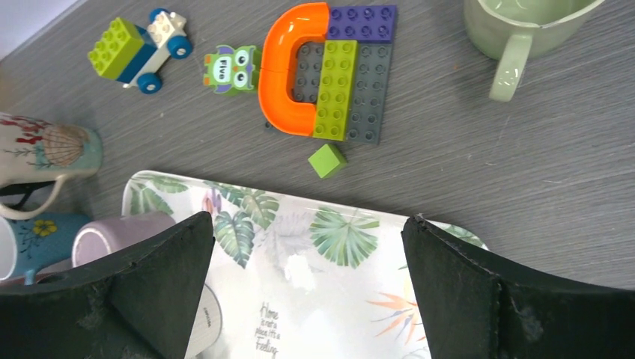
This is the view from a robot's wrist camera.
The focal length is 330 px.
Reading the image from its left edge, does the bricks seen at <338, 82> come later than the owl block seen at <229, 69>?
yes

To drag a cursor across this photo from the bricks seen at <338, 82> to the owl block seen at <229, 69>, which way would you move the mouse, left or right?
left

